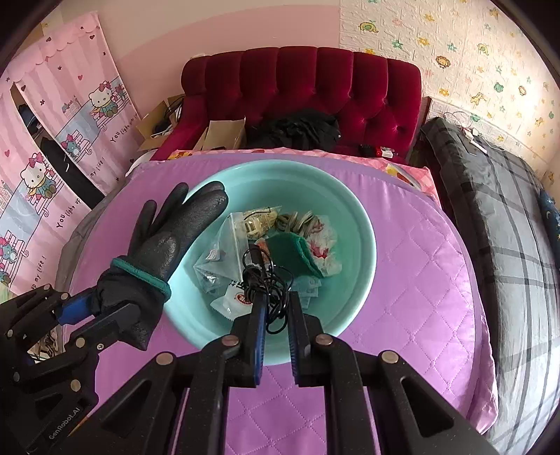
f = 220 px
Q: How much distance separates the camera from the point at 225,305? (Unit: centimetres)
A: 26.0 cm
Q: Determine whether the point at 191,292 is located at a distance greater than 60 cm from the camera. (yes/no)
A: no
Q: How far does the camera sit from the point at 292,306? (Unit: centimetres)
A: 10.5 cm
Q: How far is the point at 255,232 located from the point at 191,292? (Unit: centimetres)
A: 12.1 cm
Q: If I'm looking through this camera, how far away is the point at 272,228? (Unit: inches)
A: 12.2 in
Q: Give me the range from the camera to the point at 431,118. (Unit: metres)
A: 0.834 m
